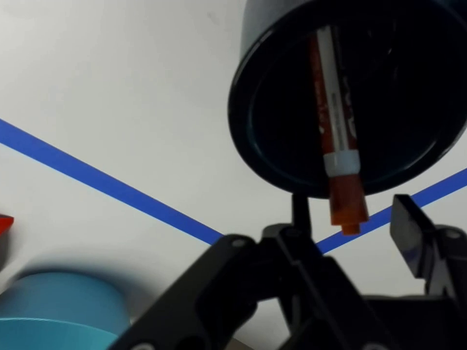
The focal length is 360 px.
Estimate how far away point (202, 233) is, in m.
0.366
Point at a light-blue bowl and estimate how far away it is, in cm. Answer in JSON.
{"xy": [62, 296], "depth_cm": 36.7}
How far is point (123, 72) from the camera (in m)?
0.230
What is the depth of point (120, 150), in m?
0.278
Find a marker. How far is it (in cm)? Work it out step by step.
Pixel: (341, 131)
Edge pixels: (321, 133), (354, 128)
Span in the image = √((354 - 321)² + (133 - 128)²) = 33 px
Physical span ≈ 1.6 cm
Distance from the camera = focal length · physical span / span in the image = 360 · 1.6 / 33 = 17.5 cm
